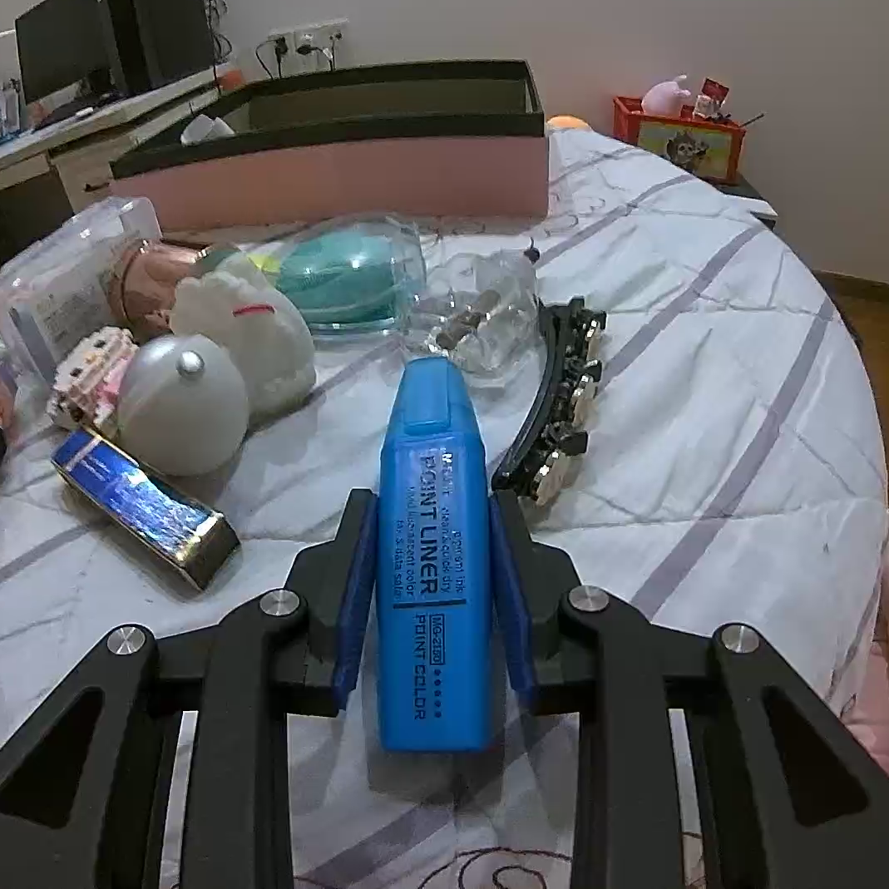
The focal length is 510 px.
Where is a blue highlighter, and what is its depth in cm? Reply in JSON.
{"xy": [432, 601], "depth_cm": 8.8}
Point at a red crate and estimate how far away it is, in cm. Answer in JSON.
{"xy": [709, 147], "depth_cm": 105.0}
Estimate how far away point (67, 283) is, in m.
0.17
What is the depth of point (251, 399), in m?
0.16
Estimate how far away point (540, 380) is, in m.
0.17
